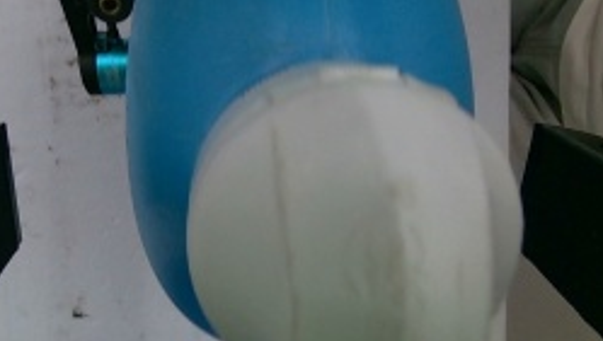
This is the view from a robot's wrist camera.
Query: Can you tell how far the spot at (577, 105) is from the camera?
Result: Roughly 43.8 cm.
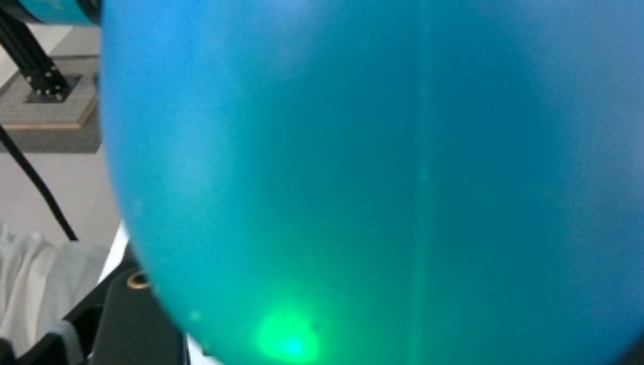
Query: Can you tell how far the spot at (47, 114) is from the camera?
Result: Roughly 151.3 cm.
